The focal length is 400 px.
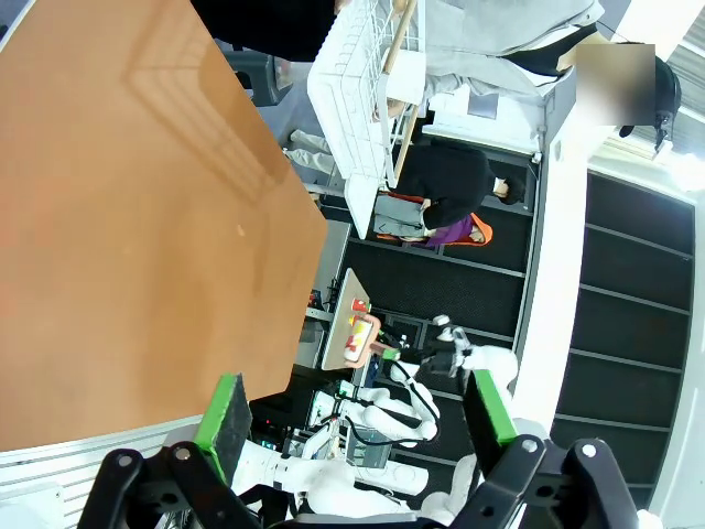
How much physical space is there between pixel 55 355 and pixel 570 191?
502.0 centimetres

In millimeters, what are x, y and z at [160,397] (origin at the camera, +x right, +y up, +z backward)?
(-313, -207, -577)

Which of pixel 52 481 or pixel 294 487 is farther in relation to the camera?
pixel 294 487

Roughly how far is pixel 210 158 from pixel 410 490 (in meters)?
4.399

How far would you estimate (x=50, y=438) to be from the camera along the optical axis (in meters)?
0.342

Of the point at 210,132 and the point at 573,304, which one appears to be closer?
the point at 210,132

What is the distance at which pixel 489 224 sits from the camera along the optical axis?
4520 mm

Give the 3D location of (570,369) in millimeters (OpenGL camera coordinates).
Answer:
(2416, -1101, -3889)

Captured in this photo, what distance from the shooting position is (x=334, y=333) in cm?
214.8

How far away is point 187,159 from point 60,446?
47.9cm

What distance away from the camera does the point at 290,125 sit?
9.103 feet

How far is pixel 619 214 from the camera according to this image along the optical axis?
413.5 centimetres

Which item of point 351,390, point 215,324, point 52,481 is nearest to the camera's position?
point 52,481

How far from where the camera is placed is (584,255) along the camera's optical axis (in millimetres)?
4118

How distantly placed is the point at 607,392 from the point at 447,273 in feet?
7.788

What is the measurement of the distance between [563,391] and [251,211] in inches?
166.74

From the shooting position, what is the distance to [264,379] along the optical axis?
106.0cm

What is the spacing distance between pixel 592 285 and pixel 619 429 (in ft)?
5.677

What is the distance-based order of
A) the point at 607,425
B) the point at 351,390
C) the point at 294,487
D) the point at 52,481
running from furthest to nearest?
the point at 607,425, the point at 351,390, the point at 294,487, the point at 52,481

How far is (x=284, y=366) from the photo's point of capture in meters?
1.226

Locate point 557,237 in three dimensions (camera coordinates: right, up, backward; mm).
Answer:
(2373, 380, -4186)

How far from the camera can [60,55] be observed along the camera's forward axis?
26.8 centimetres
